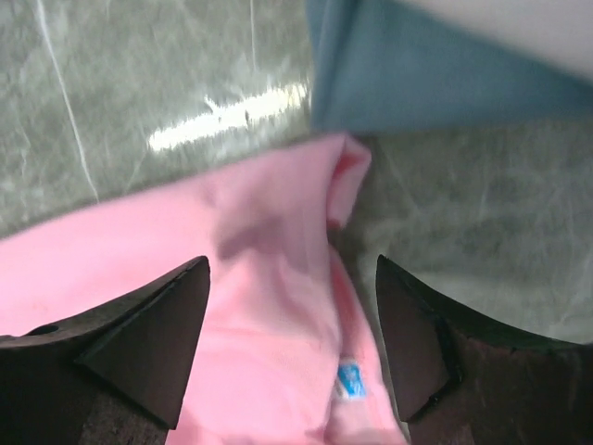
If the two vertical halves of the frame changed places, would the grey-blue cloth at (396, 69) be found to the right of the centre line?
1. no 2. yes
1

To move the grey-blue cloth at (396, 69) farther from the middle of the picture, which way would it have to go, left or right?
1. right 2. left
1

